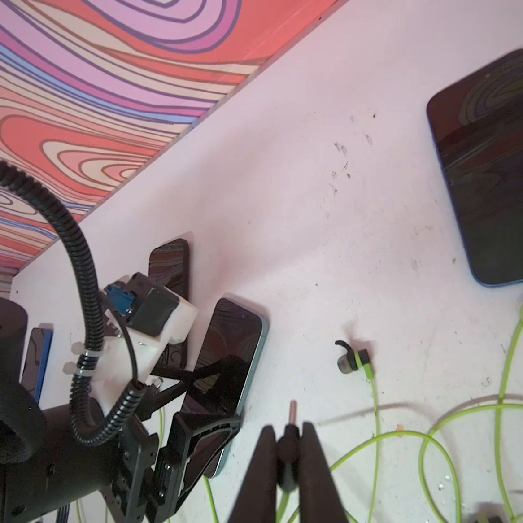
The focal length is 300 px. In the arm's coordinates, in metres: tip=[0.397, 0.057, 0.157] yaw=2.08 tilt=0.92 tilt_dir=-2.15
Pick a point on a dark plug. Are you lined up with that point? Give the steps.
Dark plug: at (288, 450)
Going straight down, the gripper lands at: (292, 440)
Error right in the image: about 0.008 m
Error up in the image: about 0.001 m
Image right, in the arm's axes = (cos(yaw), sin(yaw)) = (cos(2.08), sin(2.08)) = (-0.487, 0.873)
Image up, in the arm's axes = (-sin(yaw), cos(yaw)) = (-0.873, -0.487)
Move = error right * image right + error up * image up = 0.008 * (-0.487, 0.873) + 0.001 * (-0.873, -0.487) = (-0.005, 0.006) m
Goal = tip + move = (0.397, 0.057) + (-0.005, 0.006) = (0.392, 0.063) m
Length of the move = sqrt((-0.005)^2 + 0.006^2) = 0.008 m
Lined up (within 0.02 m)? 0.008 < 0.02, so yes
